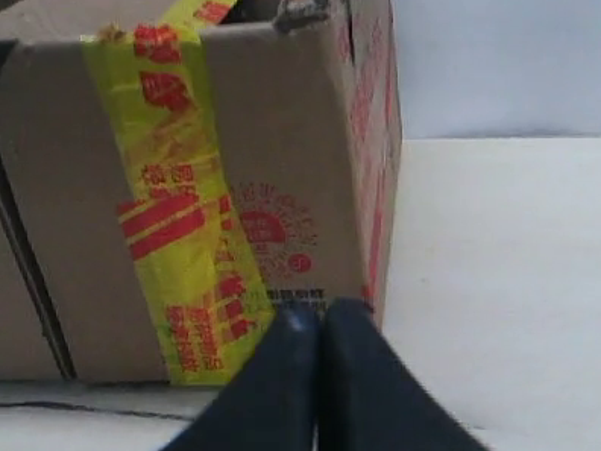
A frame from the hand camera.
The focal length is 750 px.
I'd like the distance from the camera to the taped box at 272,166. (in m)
Approximately 0.352 metres.
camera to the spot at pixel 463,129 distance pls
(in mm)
Approximately 707 millimetres.
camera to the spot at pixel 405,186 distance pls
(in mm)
Approximately 630 millimetres.
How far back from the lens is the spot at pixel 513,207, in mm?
Approximately 580 millimetres.
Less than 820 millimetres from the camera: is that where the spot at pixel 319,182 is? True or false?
True.
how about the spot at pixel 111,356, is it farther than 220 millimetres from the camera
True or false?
True.
